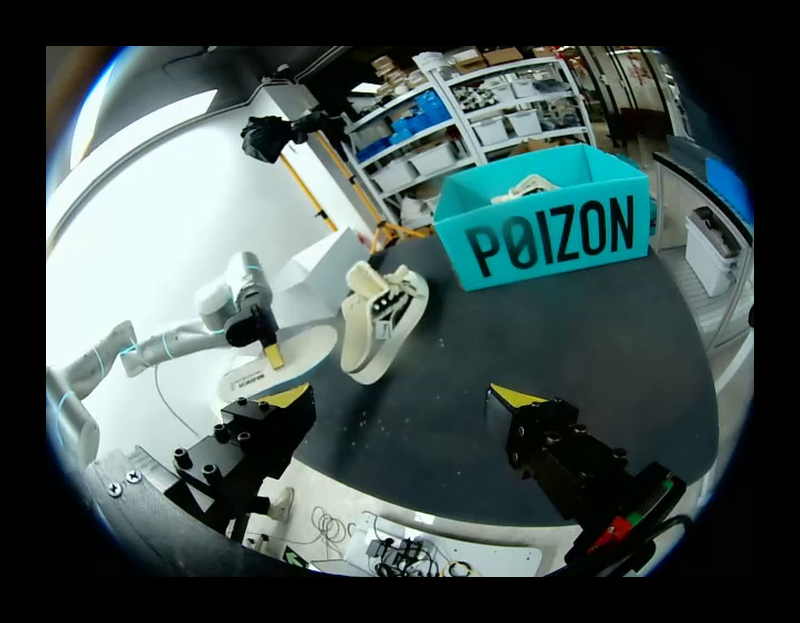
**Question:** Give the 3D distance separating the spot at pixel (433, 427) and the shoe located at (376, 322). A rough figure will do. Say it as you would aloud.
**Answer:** Twenty centimetres.

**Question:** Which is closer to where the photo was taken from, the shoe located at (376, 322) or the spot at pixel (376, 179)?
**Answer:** The shoe located at (376, 322).

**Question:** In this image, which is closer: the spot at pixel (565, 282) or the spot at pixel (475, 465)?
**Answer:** The spot at pixel (475, 465).

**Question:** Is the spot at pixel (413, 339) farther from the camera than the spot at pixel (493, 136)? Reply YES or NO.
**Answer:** NO.

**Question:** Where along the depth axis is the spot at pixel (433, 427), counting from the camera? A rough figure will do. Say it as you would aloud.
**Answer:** Twenty-nine centimetres.

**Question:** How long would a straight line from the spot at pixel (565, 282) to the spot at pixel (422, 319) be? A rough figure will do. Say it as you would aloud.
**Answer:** Twenty-eight centimetres.

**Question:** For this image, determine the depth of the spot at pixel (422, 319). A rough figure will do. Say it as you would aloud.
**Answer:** Forty-five centimetres.

